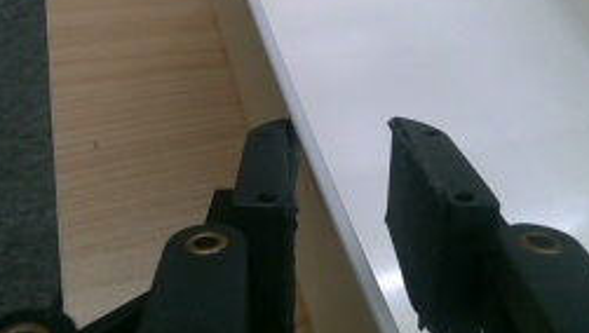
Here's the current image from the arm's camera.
Say which is nearer to the lens: the spot at pixel (439, 298) or the bin at (498, 52).
Answer:
the spot at pixel (439, 298)
At what distance from the camera does the spot at pixel (212, 78) appear?
Answer:
8.6 inches
Quick one: depth of the spot at pixel (221, 259)?
Answer:
2.7 inches
I'm trying to figure out if the spot at pixel (34, 10) or the spot at pixel (156, 43) is closer to the camera. Which?
Answer:
the spot at pixel (156, 43)
depth of the spot at pixel (587, 146)
Answer:
8.6 inches
What's the camera's distance to the spot at pixel (552, 94)?
Answer:
9.0 inches
Next, the distance between the bin at (498, 52) and the spot at pixel (156, 43).
Answer:
6.3 inches
